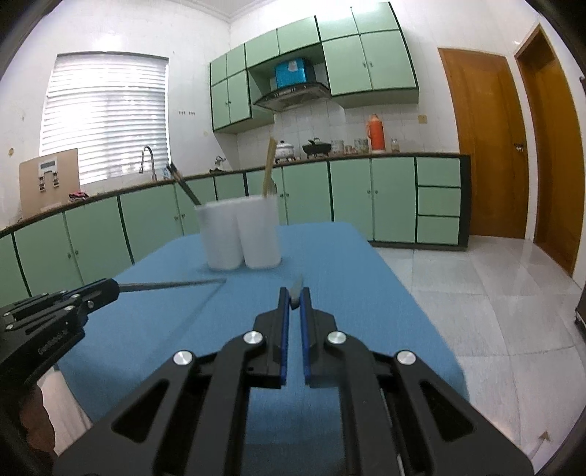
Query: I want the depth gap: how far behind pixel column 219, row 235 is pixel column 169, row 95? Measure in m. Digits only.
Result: 1.43
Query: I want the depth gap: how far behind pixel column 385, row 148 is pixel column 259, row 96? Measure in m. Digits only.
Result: 0.56
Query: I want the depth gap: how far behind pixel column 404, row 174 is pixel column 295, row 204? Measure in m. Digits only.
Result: 0.56
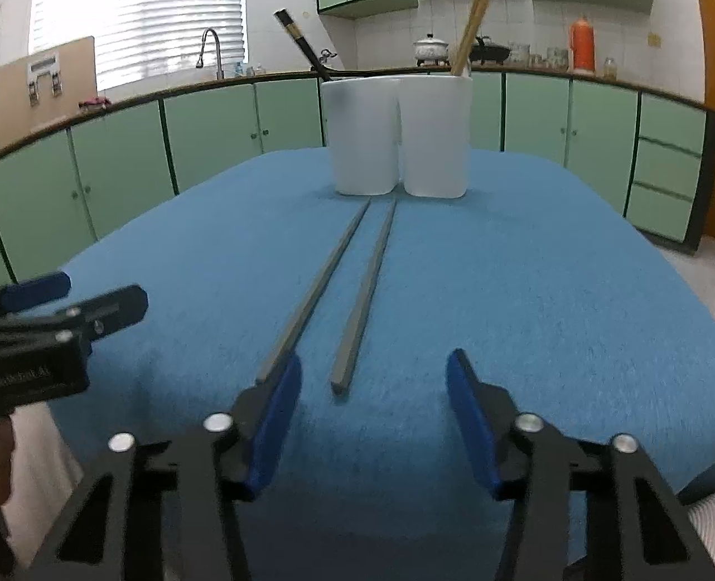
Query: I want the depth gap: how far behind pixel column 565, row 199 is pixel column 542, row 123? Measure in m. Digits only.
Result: 1.09
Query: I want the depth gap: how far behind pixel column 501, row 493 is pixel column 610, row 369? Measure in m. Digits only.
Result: 0.06
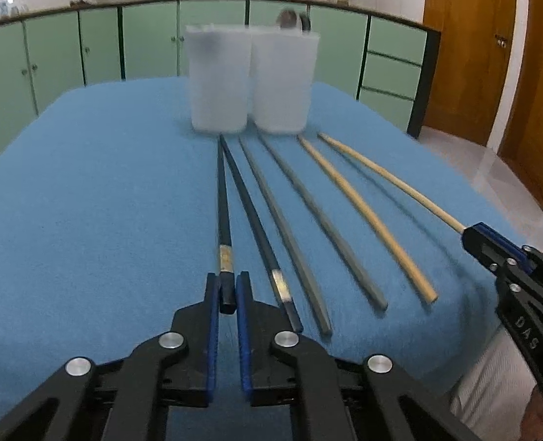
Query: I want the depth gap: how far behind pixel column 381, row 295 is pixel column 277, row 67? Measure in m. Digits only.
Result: 0.13
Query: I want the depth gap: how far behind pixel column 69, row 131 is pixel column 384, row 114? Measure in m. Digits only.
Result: 1.44
